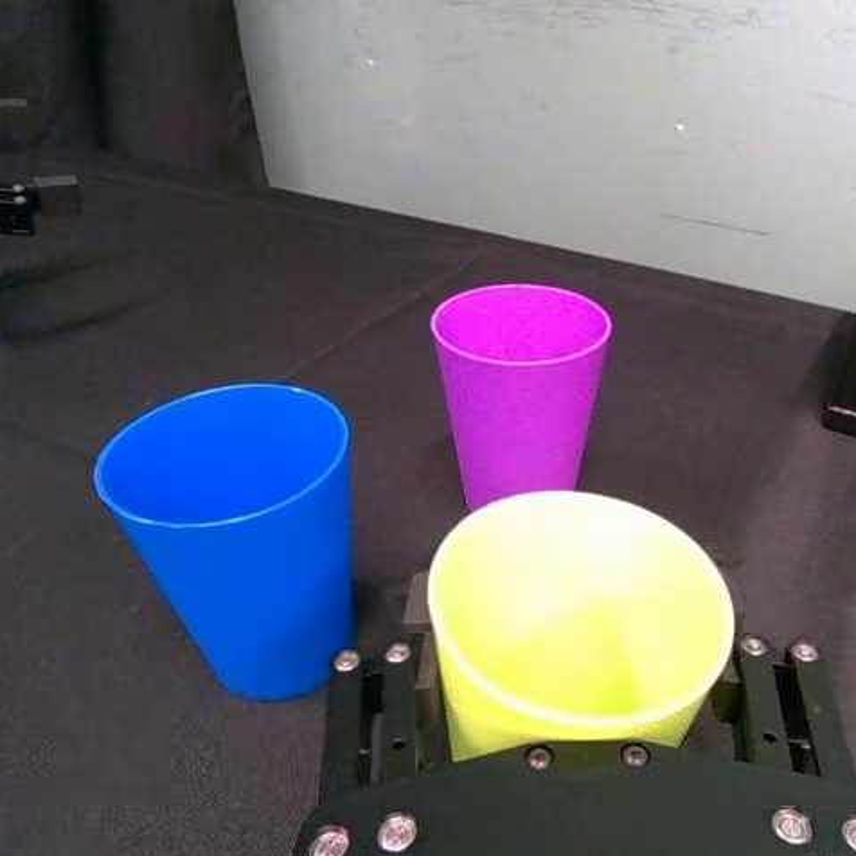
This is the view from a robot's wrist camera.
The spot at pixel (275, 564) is 6.5 centimetres above the table.
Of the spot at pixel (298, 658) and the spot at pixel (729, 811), the spot at pixel (298, 658) is lower.
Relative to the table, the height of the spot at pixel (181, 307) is 0.0 centimetres.
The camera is 19.1 centimetres above the table.
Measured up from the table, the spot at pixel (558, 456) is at 3.8 centimetres.
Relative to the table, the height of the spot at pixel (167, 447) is 7.1 centimetres.
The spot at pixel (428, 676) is 7.1 centimetres above the table.
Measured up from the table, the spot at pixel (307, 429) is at 7.0 centimetres.
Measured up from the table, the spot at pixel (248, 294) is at 0.0 centimetres.
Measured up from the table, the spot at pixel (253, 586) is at 5.9 centimetres.
